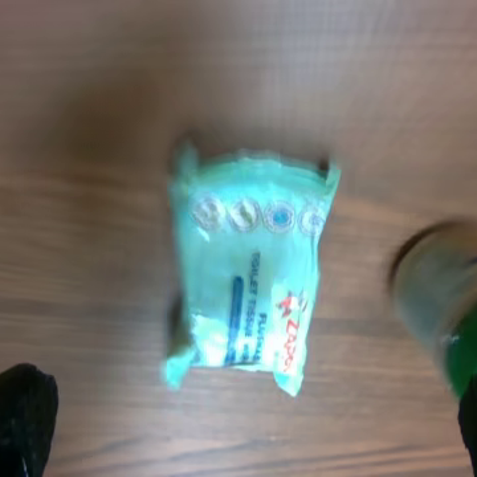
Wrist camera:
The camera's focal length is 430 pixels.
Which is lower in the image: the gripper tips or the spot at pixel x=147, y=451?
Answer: the spot at pixel x=147, y=451
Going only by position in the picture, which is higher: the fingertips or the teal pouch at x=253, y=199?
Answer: the teal pouch at x=253, y=199
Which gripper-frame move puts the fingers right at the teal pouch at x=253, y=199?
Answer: right 0.001 metres, up 0.006 metres, forward 0.103 metres
